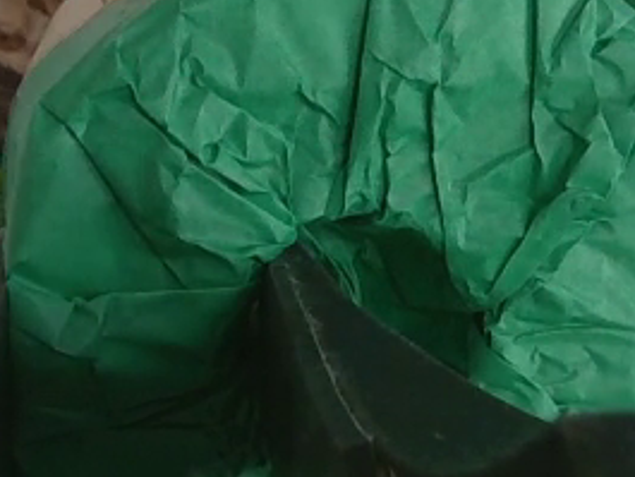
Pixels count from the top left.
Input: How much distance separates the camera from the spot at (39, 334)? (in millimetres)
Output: 118
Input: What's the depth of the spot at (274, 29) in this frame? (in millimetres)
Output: 118
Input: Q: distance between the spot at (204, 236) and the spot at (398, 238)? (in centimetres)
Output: 3.1
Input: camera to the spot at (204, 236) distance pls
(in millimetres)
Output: 119
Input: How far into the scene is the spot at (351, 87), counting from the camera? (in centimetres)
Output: 12.5
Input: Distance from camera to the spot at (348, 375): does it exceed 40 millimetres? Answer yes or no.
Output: yes
